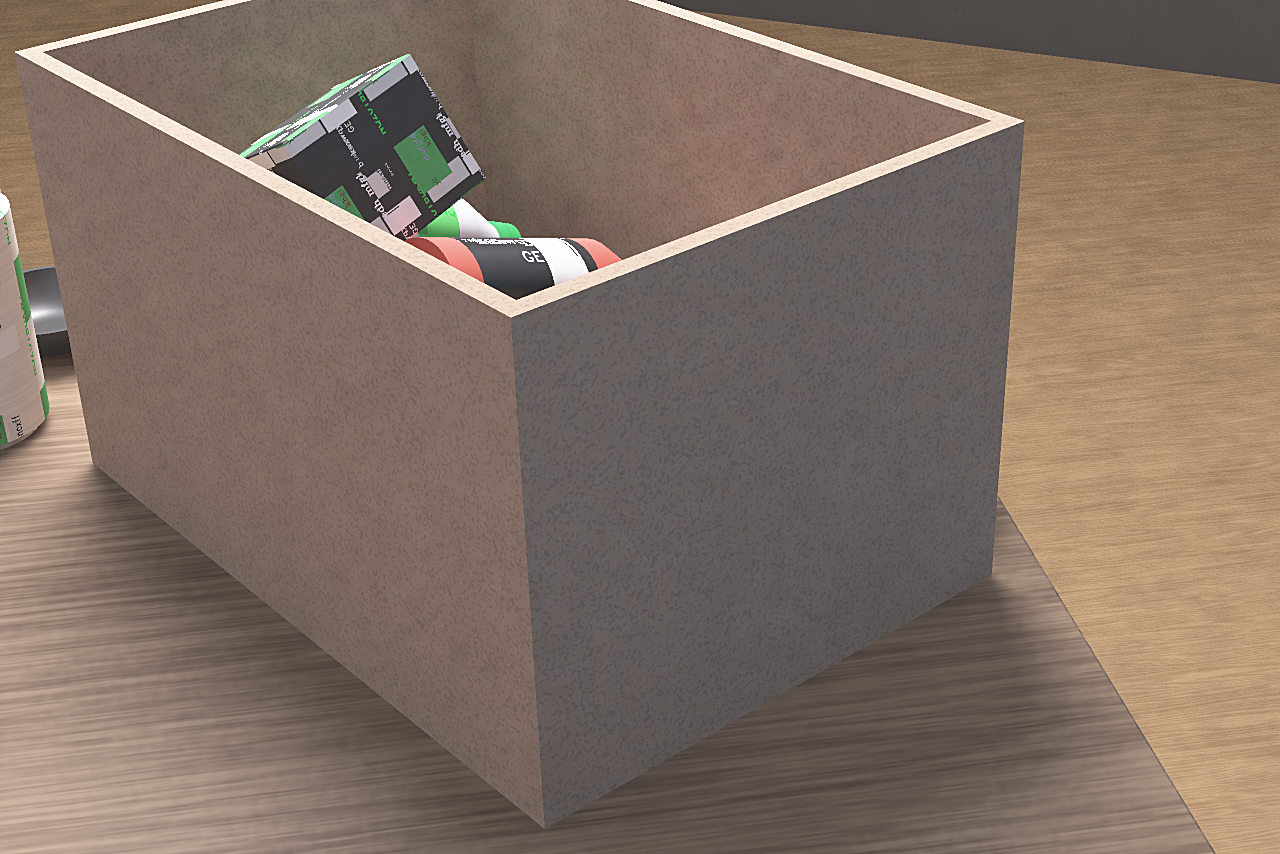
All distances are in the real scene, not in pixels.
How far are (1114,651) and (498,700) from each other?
1.55 metres

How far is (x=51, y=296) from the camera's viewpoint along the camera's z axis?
116.6 centimetres

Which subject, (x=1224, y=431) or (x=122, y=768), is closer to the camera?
(x=122, y=768)

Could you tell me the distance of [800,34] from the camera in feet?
13.38

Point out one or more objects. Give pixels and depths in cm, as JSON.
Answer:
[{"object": "box", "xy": [375, 150], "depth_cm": 82.8}]

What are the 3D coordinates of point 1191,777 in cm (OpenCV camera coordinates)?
(55.9, 35.5, 199.6)

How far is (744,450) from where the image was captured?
75.6cm

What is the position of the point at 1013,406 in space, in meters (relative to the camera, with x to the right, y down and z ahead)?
(0.508, -0.028, 2.678)

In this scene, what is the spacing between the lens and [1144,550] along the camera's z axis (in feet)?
7.75

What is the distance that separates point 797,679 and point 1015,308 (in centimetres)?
218.1

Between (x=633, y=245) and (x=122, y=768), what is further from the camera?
(x=633, y=245)

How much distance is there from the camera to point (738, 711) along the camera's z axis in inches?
32.06

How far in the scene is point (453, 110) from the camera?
3.521 feet

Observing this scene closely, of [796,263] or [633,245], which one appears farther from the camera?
[633,245]

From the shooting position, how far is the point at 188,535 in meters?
0.95

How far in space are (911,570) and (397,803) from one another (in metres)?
0.25

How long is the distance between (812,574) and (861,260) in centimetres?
13.7

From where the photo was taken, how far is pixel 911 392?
2.665 ft
